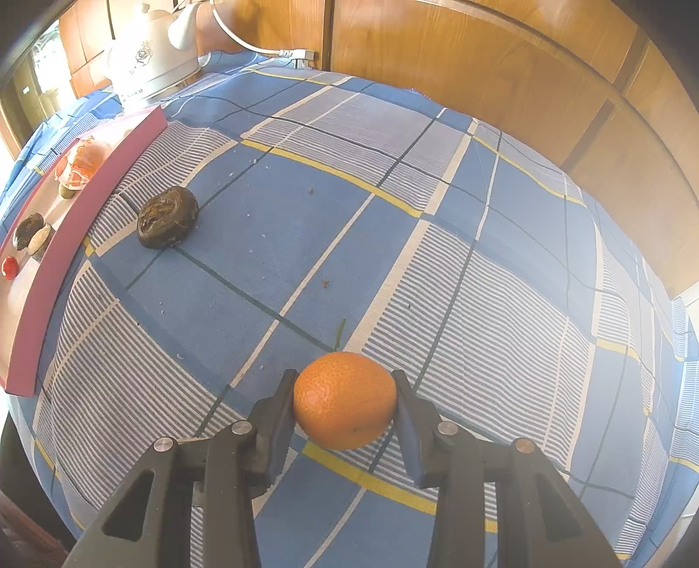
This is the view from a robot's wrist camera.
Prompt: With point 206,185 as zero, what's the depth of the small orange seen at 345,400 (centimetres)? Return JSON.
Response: {"answer_cm": -7.5}

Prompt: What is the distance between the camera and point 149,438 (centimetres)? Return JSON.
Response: {"answer_cm": 10.0}

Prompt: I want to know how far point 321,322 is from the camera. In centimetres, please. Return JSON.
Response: {"answer_cm": 13.6}

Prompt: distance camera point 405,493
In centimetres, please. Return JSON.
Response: {"answer_cm": 10.3}

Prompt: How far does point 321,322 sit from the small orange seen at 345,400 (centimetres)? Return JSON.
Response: {"answer_cm": 5.2}

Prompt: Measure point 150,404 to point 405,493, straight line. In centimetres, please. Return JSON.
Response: {"answer_cm": 13.6}

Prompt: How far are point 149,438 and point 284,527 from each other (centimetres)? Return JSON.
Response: {"answer_cm": 8.1}

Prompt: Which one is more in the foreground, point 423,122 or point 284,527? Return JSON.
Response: {"answer": "point 284,527"}

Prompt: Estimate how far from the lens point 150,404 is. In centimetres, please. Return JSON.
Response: {"answer_cm": 10.8}

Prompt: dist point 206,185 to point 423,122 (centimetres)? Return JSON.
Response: {"answer_cm": 22.0}

